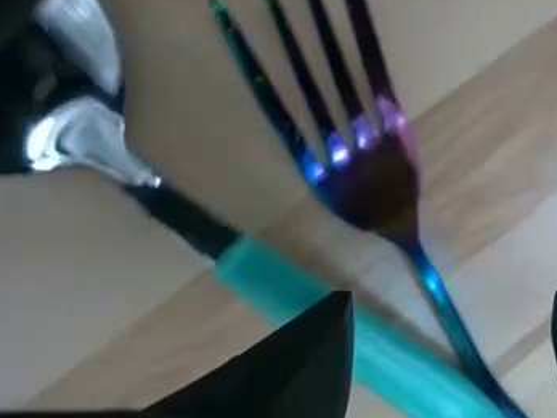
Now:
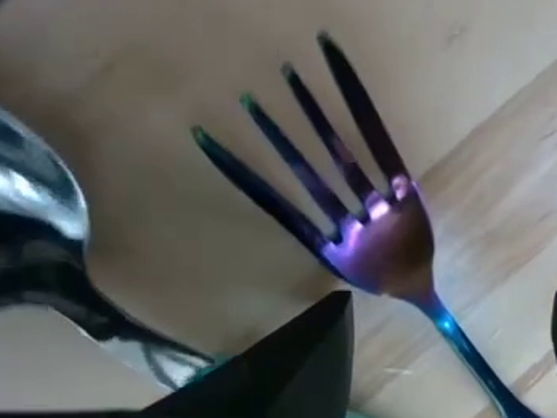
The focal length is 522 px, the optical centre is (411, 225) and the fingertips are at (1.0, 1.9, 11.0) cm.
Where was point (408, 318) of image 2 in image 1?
[395, 266]
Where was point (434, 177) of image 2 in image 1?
[424, 124]
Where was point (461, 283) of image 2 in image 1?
[445, 239]
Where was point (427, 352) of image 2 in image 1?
[411, 308]
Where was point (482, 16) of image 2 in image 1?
out of view
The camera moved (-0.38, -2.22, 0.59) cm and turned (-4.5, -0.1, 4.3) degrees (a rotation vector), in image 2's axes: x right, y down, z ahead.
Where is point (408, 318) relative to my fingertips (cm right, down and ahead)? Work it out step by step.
Match in image 1: (395, 266)
Lens distortion: small
Corrected for the turn = (395, 266) rotated by (4.5, 0.1, -4.3) degrees = (398, 226)
Disparity in y = 226 - 318 = -92 px
Pixels from centre = 226 - 225 = 1 px
Depth = (focal length × move down - pixels from centre × move ahead) / disparity = (522 × (-2.22) - 1 × 0.59) / (-92) = (-1158.84 - 0.59) / (-92) = -1159.43 / (-92) = 12.6 cm
Right of the camera = (x - centre x) × depth / focal length = (408 - 411) × 12.6 / 522 = -0.1 cm
Down from the camera = (y - centre y) × depth / focal length = (318 - 225) × 12.6 / 522 = 2.2 cm
From the fingertips = (right, down, depth) - fingertips = (-0.1, 2.2, 12.6) - (1.0, 1.9, 11.0) = (-1.1, 0.3, 1.6) cm
Between the fingers? maybe
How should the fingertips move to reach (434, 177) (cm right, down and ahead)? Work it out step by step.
Match in image 1: (424, 124)
Lens distortion: small
Corrected for the turn = (424, 124) rotated by (4.5, 0.1, -4.3) degrees = (416, 80)
Disparity in y = 80 - 177 = -97 px
Pixels from centre = 80 - 225 = -145 px
Depth = (focal length × move down - pixels from centre × move ahead) / disparity = (522 × (-2.22) - (-145) × 0.59) / (-97) = (-1158.84 - (-85.55)) / (-97) = -1073.29 / (-97) = 11.1 cm
Right of the camera = (x - centre x) × depth / focal length = (434 - 411) × 11.1 / 522 = 0.5 cm
Down from the camera = (y - centre y) × depth / focal length = (177 - 225) × 11.1 / 522 = -1.0 cm
From the fingertips = (right, down, depth) - fingertips = (0.5, -1.0, 11.1) - (1.0, 1.9, 11.0) = (-0.5, -2.9, 0.1) cm
Between the fingers? no
